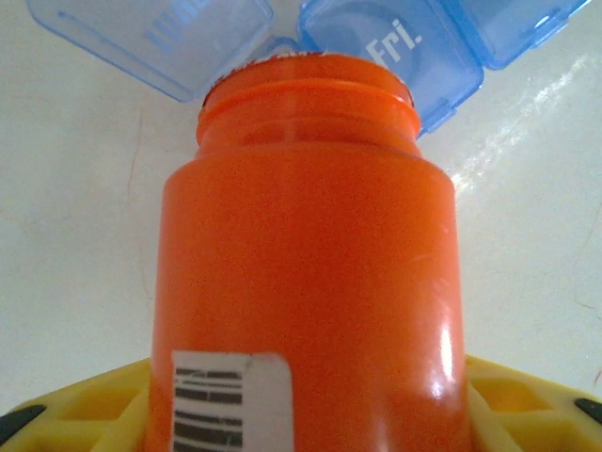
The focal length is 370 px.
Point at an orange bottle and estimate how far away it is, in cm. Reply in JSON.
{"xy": [308, 324], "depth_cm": 5.1}
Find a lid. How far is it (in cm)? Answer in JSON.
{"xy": [176, 44], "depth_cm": 6.8}
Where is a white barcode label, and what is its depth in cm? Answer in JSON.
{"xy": [232, 397], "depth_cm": 5.1}
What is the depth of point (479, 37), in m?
0.08
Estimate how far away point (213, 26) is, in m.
0.07
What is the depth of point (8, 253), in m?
0.12
